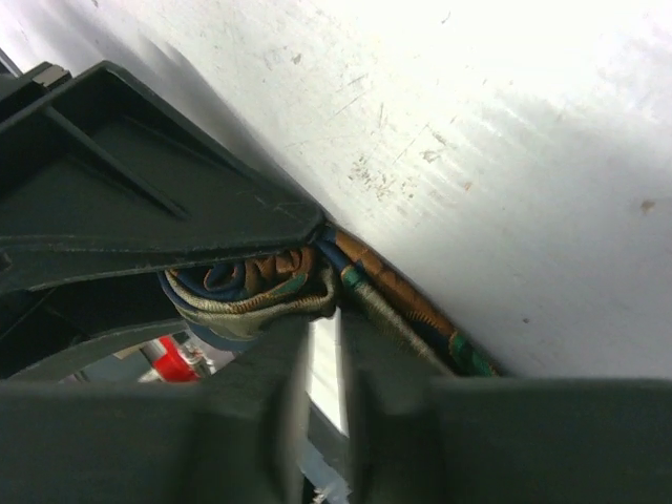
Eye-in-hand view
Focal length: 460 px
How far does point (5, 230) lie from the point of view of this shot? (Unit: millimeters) 116 millimeters
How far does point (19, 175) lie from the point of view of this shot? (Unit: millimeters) 123 millimeters
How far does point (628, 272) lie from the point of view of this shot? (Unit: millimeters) 68 millimeters
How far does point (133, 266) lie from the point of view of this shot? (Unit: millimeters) 117 millimeters
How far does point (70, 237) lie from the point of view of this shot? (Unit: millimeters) 111 millimeters
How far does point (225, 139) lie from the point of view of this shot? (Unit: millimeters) 153 millimeters
